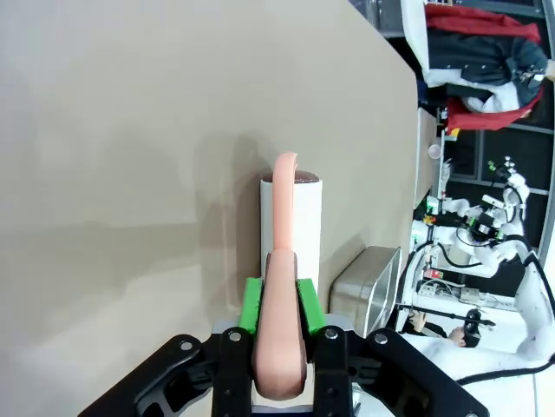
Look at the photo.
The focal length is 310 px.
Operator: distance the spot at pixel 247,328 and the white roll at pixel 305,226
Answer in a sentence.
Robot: In the real scene, the spot at pixel 247,328 and the white roll at pixel 305,226 are separated by 11.3 centimeters, point to point.
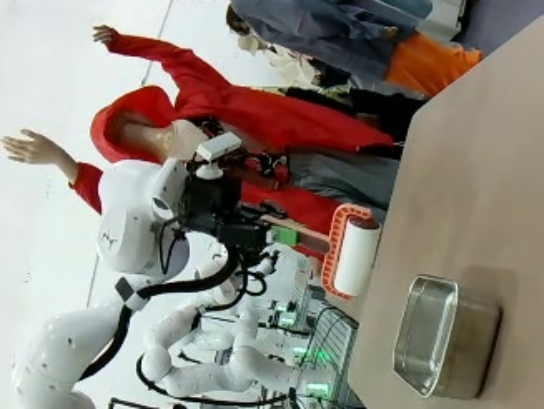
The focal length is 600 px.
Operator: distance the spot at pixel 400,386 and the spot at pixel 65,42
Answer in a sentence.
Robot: In the real scene, the spot at pixel 400,386 and the spot at pixel 65,42 are separated by 470.0 centimeters, point to point.
